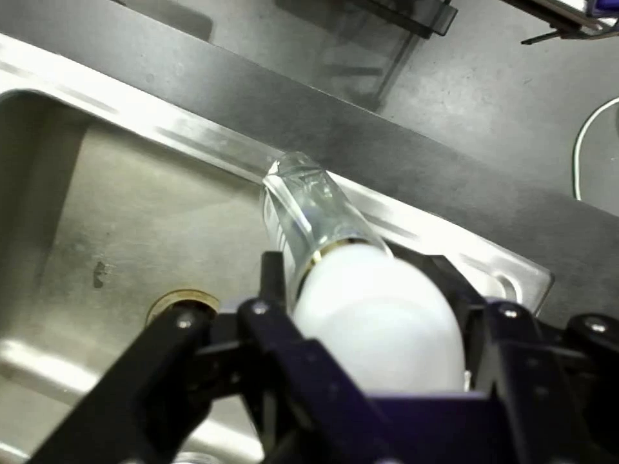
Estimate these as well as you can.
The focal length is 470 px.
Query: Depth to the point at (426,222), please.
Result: roughly 16.2 in
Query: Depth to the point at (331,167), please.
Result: roughly 15.9 in
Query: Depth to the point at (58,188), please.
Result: roughly 20.7 in
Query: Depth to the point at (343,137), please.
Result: roughly 15.7 in
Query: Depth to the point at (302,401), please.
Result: roughly 3.3 in
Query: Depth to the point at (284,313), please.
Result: roughly 4.8 in
